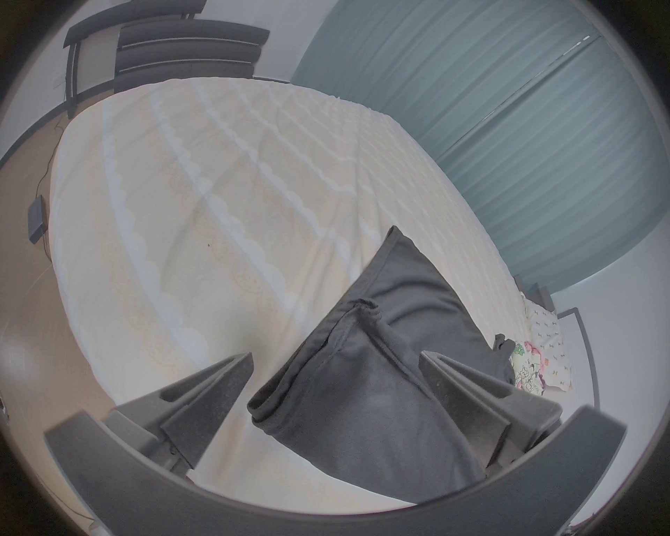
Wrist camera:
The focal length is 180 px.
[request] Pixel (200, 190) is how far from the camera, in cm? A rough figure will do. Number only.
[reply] 14
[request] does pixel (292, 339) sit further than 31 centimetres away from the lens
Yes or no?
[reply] No
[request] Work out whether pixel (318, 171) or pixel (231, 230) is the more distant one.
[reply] pixel (318, 171)
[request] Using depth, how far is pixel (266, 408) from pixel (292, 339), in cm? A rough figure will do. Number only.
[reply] 5
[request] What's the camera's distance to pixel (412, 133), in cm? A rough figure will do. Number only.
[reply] 116
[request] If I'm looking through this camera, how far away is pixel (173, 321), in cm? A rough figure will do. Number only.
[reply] 9
